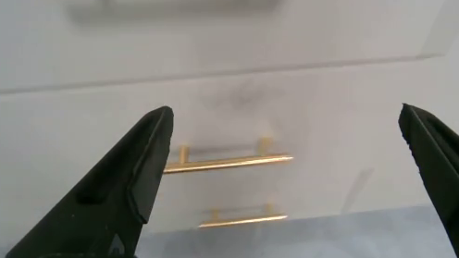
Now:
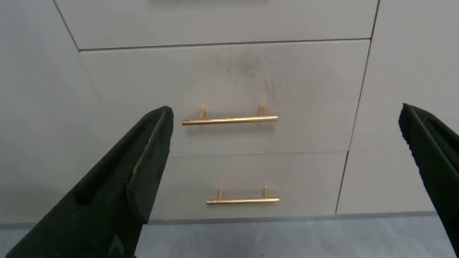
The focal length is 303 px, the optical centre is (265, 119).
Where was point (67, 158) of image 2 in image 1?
[27, 202]
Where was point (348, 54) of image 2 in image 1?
[377, 76]
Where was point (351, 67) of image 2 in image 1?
[378, 89]
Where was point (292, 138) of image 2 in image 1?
[299, 159]
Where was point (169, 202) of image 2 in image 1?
[160, 221]
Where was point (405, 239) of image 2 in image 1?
[414, 231]
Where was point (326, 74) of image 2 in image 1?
[346, 99]
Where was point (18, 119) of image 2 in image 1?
out of view
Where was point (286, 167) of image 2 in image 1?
[290, 182]
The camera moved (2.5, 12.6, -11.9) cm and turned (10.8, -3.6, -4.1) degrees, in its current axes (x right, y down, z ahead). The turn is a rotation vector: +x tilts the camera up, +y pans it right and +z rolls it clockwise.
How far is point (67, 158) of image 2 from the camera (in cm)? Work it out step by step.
Same point in image 1: (27, 202)
Lens distortion: small
Without the rotation = (27, 202) rotated by (-10.8, 3.6, 4.1) degrees = (35, 244)
Parallax in y = 244 - 158 = 86 px
Pixels from centre = 244 - 119 = 125 px
Depth = (focal length × move down - pixels from centre × move ahead) / parallax = (303 × 12.6 - 125 × (-11.9)) / 86 = (3817.8 - (-1487.5)) / 86 = 5305.3 / 86 = 61.7 cm
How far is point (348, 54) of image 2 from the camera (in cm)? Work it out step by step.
Same point in image 1: (377, 76)
Lens distortion: small
Without the rotation = (377, 76) rotated by (-10.8, 3.6, 4.1) degrees = (399, 142)
Parallax in y = 142 - 54 = 88 px
Pixels from centre = 142 - 119 = 23 px
Depth = (focal length × move down - pixels from centre × move ahead) / parallax = (303 × 12.6 - 23 × (-11.9)) / 88 = (3817.8 - (-273.7)) / 88 = 4091.5 / 88 = 46.5 cm
